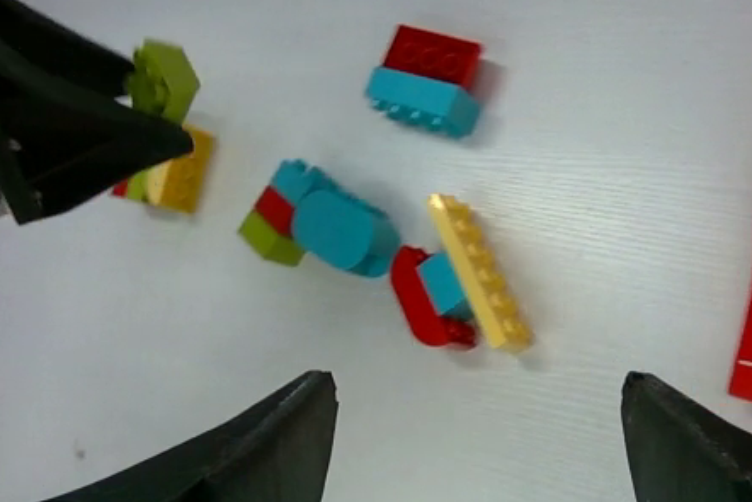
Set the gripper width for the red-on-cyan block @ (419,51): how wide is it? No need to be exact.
About 3 cm, judging by the image.
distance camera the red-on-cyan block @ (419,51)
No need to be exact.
The red-on-cyan block @ (419,51) sits about 40 cm away.
